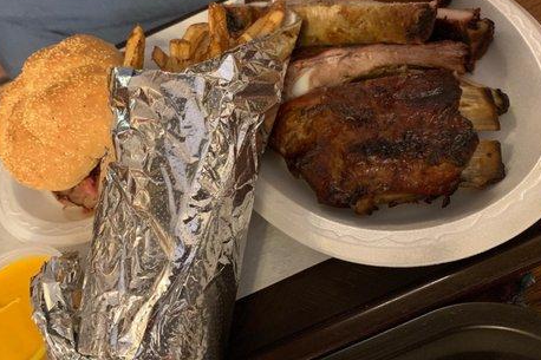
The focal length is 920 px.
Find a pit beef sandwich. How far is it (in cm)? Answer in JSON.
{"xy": [58, 119], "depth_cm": 59.3}
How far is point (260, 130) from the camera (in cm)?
55.2
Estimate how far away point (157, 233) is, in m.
0.51
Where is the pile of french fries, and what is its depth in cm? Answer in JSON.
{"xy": [202, 39], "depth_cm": 61.3}
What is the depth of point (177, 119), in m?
0.53
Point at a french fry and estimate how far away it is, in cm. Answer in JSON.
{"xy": [217, 30], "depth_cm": 58.7}
